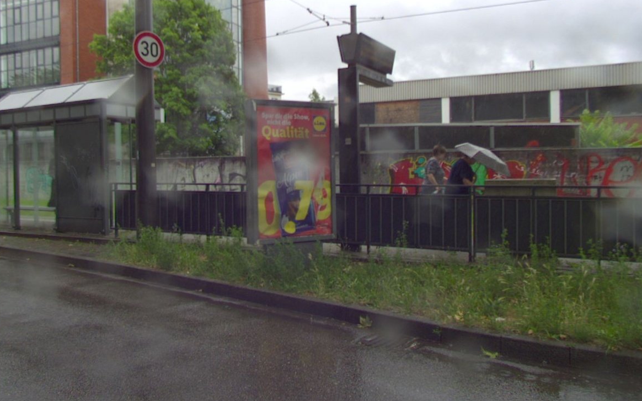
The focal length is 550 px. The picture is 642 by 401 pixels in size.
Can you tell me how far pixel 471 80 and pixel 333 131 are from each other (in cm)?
1690

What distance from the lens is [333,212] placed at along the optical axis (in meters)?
7.71

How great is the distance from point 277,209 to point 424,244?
2.06 m

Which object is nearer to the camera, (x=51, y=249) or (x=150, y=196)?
(x=51, y=249)

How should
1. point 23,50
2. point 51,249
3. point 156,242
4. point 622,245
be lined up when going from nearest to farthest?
point 622,245 < point 156,242 < point 51,249 < point 23,50

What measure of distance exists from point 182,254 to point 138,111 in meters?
4.26

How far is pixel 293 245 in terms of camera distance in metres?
7.04

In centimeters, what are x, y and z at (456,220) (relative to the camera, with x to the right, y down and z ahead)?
(176, 25, 747)

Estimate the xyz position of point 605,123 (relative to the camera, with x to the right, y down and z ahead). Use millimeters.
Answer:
(8499, -2264, 17391)

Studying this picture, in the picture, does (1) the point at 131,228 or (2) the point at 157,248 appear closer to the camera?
(2) the point at 157,248

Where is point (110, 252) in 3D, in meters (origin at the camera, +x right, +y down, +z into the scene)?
(-3.35, 0.81, 8.49)

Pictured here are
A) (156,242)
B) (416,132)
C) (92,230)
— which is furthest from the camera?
(416,132)

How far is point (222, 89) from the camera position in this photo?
1261 inches

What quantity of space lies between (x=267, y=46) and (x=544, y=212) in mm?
4004

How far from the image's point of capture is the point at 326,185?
765 centimetres

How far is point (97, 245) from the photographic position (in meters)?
9.94

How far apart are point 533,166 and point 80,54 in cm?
3161

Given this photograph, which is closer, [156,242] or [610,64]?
[156,242]

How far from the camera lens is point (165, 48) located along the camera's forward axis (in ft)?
29.8

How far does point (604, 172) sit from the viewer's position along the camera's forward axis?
643 inches

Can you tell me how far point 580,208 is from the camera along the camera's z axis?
272 inches

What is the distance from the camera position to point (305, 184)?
24.5 ft

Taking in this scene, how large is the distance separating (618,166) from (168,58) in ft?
43.1
